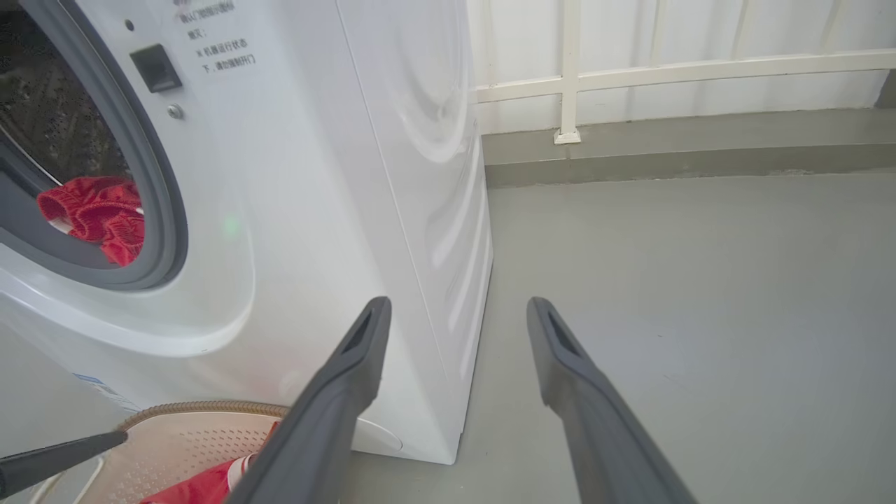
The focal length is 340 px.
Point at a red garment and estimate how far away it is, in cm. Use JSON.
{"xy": [99, 213], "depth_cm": 32.3}
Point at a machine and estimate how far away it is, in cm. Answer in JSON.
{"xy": [314, 210], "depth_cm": 18.1}
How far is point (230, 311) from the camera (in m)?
0.290
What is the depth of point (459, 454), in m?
0.400
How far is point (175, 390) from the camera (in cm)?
40.4
